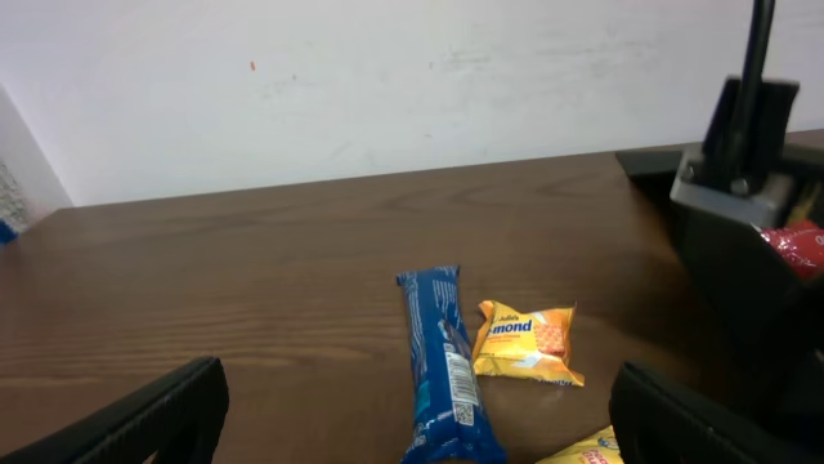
The small orange packet, left or right of the fingertips, and how much? Report lengths in cm.
right by 7.4 cm
fingertips to the long blue bar under 7.9 cm?
no
What forward advance puts the fingertips level with the small orange packet? Report lengths in cm.
14.4 cm
